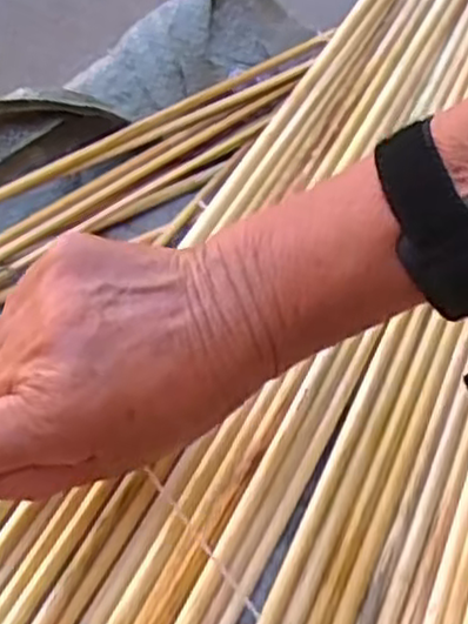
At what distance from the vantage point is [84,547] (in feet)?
1.077

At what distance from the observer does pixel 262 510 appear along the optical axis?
0.343m

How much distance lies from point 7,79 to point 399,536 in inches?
12.76

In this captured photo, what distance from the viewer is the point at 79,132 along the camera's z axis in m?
0.433

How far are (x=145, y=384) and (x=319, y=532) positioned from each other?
111 millimetres

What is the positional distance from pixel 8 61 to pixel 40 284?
260 millimetres

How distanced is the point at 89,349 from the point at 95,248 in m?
0.040

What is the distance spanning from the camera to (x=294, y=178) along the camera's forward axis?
428mm

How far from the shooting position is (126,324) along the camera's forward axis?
27.7cm

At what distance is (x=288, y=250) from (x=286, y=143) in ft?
0.519

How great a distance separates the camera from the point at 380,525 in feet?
1.149

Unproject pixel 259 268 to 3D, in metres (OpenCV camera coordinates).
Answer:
(0.009, -0.015, 0.294)

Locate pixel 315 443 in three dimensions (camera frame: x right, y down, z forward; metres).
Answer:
(0.033, 0.051, 0.360)

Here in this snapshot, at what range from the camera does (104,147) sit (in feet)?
1.364

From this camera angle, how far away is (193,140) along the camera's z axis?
0.438 meters

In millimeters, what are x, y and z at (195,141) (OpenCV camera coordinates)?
(-20, -88, 439)

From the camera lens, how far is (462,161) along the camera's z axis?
261mm
